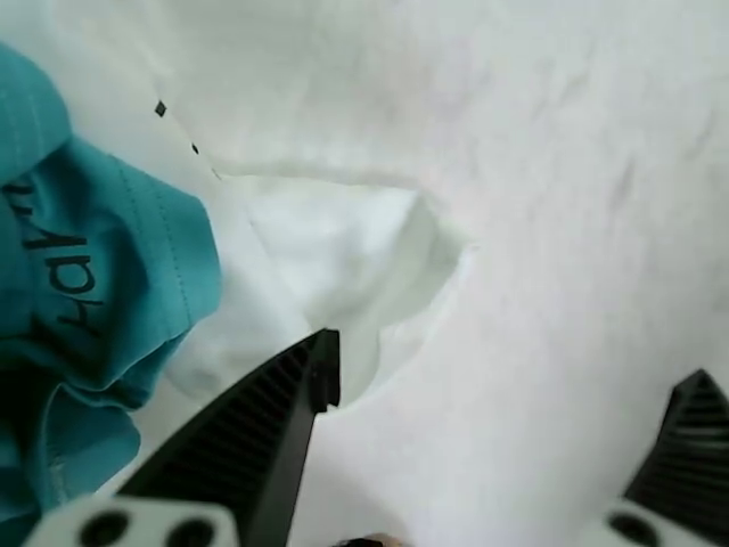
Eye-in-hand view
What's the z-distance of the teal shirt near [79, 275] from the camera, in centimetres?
about 16.1cm

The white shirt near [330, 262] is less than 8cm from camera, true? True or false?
false

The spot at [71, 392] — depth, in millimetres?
about 174mm

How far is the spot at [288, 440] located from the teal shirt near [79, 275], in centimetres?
about 10.3cm

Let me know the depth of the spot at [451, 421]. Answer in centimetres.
about 21.9cm

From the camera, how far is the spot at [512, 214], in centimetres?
about 18.2cm

